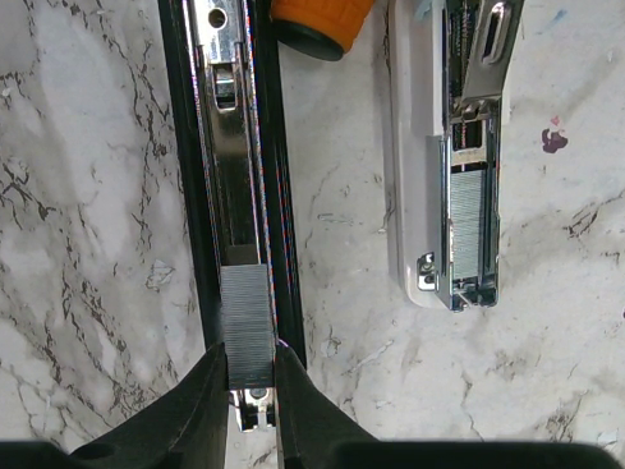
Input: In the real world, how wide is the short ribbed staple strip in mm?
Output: roughly 14 mm
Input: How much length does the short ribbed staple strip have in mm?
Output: roughly 36 mm
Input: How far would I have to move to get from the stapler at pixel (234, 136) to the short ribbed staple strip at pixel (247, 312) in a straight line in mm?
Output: roughly 47 mm
